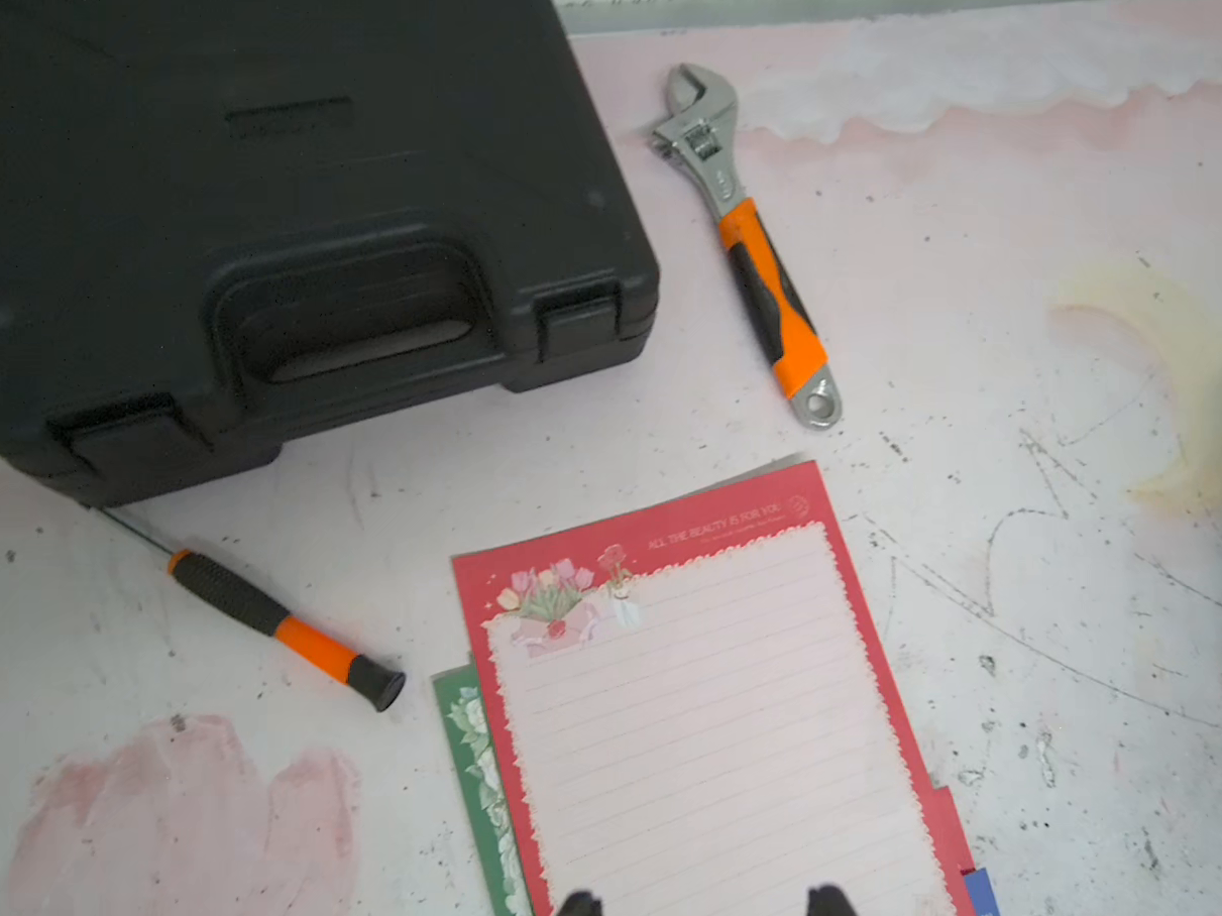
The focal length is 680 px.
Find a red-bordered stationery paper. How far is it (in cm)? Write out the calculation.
Location: (709, 761)
Edges: (530, 889), (930, 780)
Span in pixels = sqrt((930 - 530)**2 + (889 - 780)**2) = 415 px
Actual span ~ 17.0 cm
Distance from the camera = focal length * actual span / span in pixels = 680 * 17.0 / 415 = 27.9 cm
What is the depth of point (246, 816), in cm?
24.6
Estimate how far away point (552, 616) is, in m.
0.287
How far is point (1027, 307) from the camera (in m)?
0.388
